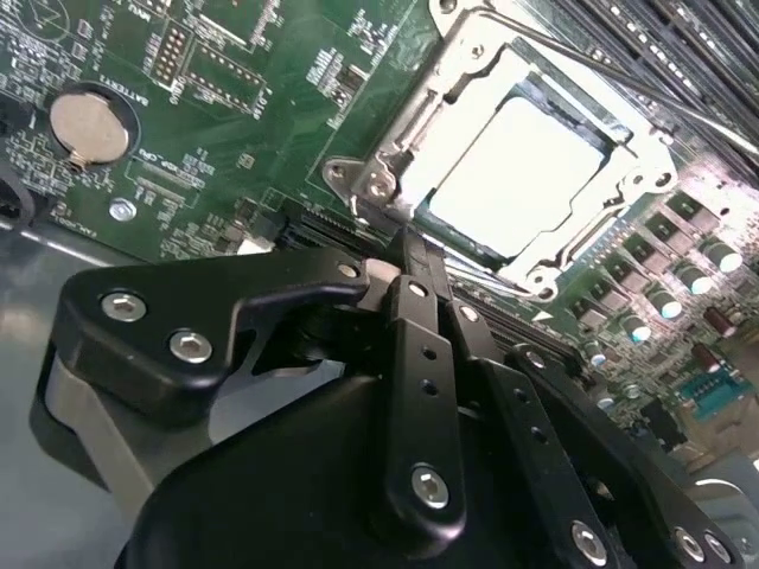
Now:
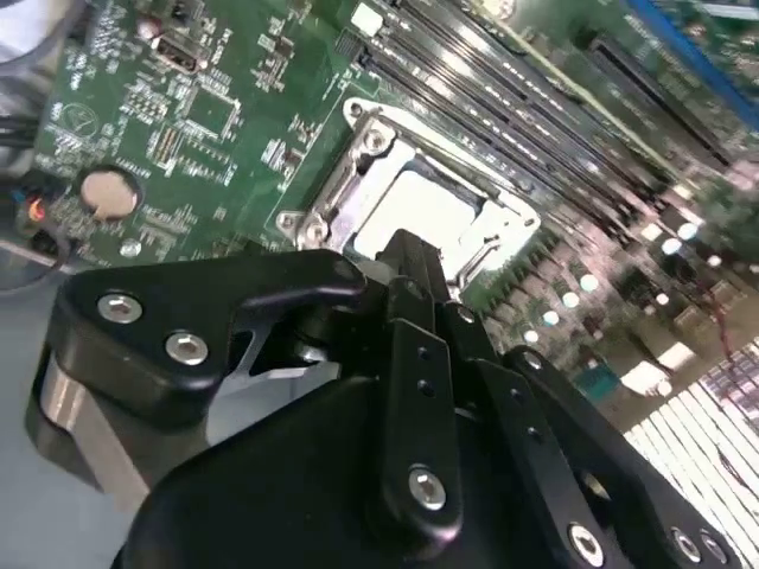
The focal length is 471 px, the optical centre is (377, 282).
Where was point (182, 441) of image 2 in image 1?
on the gripper
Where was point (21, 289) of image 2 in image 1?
out of view
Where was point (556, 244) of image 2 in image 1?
[695, 210]
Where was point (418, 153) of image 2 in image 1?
[532, 71]
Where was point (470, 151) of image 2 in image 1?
[600, 74]
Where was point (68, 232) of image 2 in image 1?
[36, 185]
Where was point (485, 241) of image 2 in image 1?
[604, 204]
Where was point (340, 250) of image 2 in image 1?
[410, 214]
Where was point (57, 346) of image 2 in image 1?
on the gripper
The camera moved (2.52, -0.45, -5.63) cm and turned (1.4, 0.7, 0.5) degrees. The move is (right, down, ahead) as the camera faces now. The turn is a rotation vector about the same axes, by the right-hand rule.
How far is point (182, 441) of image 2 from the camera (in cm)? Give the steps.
Match in image 1: it moves with the camera, so can't triangulate
Estimated depth ≈ 6.8 cm
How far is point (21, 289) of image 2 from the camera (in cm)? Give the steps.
Match in image 1: out of view, so can't triangulate
Estimated depth ≈ 17.7 cm
